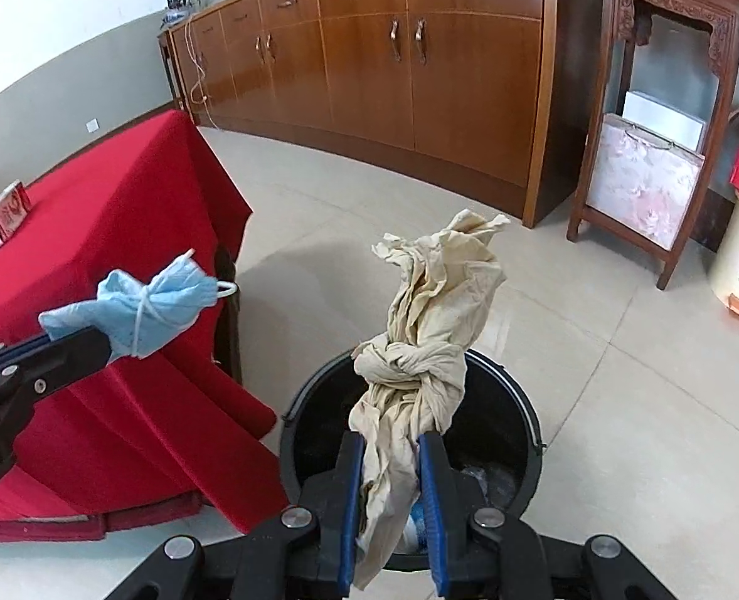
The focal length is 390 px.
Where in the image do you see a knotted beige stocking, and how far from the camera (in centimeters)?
(421, 344), 12.7 centimeters

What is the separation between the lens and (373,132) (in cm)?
119.0

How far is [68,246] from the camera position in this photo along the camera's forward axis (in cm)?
23.6

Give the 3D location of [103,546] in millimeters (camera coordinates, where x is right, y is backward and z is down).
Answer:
(-474, -443, 404)

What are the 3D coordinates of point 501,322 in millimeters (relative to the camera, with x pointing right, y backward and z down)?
(258, -723, 41)

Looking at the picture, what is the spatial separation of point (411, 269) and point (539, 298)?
2.348 ft

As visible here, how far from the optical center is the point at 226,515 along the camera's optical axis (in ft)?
1.186

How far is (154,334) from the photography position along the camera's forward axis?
0.458 feet

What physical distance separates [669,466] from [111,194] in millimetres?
850

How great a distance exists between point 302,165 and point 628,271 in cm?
114.2

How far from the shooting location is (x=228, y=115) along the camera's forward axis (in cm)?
181.0

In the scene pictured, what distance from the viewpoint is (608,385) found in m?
0.589

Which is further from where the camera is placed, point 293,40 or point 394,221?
point 293,40

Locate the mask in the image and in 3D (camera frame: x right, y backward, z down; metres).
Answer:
[152,310], at (-0.086, -0.135, 0.002)

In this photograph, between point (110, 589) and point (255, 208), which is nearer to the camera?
point (110, 589)

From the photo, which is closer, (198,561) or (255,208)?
(198,561)

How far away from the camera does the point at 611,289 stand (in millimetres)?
766

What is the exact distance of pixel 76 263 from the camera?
0.218m

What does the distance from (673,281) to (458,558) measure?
1.049 meters
